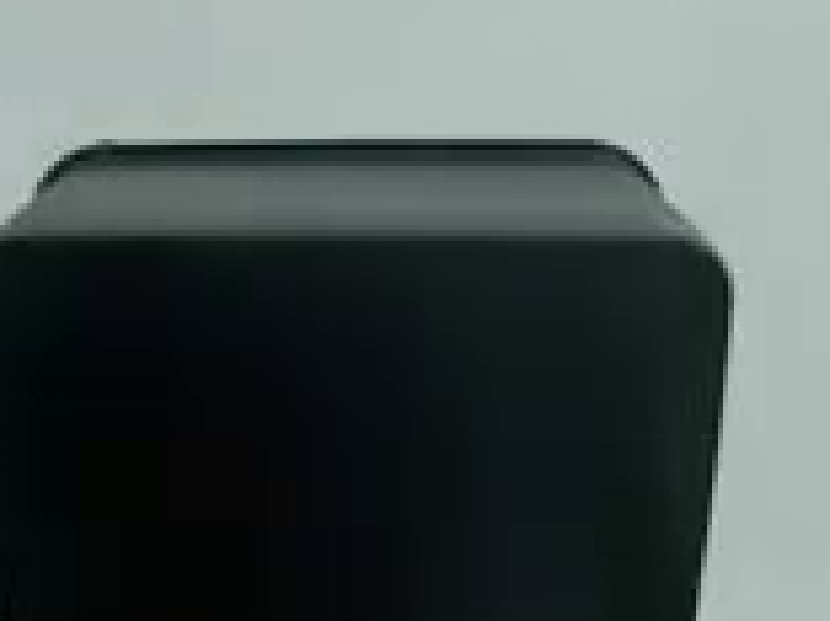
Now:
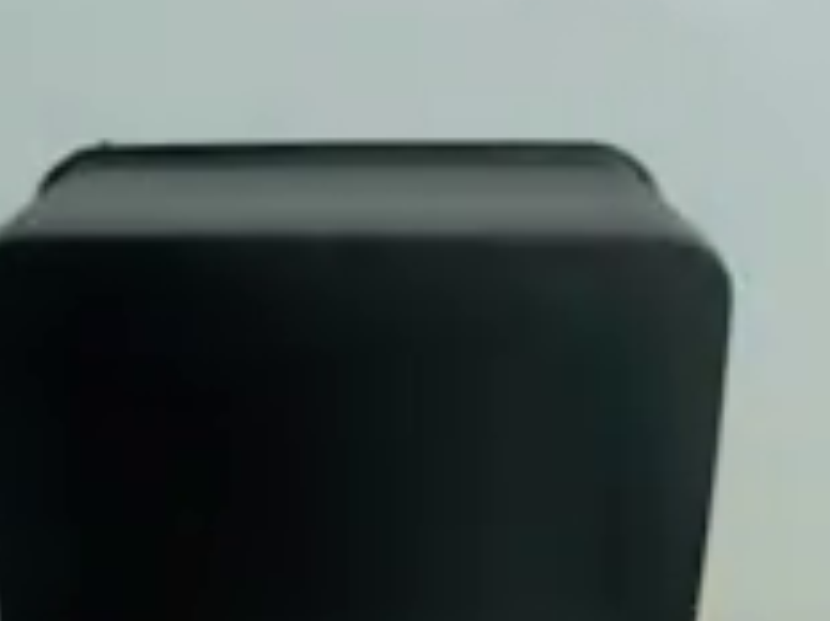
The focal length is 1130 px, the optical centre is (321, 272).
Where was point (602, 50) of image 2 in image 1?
out of view
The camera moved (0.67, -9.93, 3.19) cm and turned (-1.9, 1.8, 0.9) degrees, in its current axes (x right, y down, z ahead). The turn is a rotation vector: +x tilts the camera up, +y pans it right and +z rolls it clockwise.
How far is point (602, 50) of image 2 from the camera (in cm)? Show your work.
In image 1: out of view, so can't triangulate
Depth ≈ 13.7 cm
